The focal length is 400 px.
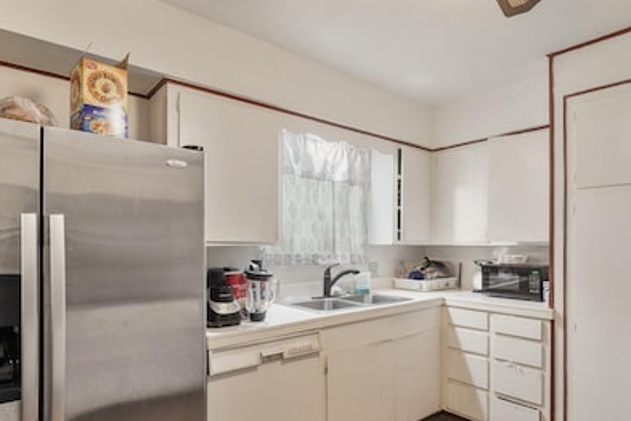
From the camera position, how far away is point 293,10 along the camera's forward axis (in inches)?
79.6

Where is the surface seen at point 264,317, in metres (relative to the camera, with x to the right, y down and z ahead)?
(-0.25, 0.54, 2.02)

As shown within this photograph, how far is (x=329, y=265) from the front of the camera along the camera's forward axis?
294 centimetres

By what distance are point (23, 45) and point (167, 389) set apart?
1505mm

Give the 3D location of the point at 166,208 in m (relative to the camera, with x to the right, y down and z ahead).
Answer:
(-0.55, 0.00, 1.56)

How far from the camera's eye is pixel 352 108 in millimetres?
2827

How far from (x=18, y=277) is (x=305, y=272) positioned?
6.04ft

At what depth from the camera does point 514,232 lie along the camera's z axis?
2646 mm

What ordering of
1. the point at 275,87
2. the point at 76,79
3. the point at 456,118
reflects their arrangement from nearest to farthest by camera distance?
the point at 76,79
the point at 275,87
the point at 456,118

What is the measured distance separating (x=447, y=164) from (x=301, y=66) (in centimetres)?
151

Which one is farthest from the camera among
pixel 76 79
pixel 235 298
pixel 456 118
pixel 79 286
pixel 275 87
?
pixel 456 118

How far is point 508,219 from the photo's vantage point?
2690 millimetres

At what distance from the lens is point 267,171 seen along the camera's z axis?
7.60 ft

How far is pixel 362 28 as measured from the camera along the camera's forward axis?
2.15 meters

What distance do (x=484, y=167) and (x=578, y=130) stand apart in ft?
2.83

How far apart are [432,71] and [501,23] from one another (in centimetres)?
66

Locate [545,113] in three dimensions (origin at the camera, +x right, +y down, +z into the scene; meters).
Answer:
(1.59, -0.66, 2.64)

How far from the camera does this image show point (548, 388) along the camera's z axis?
2.19 metres

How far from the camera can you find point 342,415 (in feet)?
7.07

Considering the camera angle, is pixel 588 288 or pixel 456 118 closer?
pixel 588 288

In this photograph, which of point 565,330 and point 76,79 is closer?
point 76,79

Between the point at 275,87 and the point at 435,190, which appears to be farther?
the point at 435,190

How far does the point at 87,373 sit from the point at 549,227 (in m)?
2.39
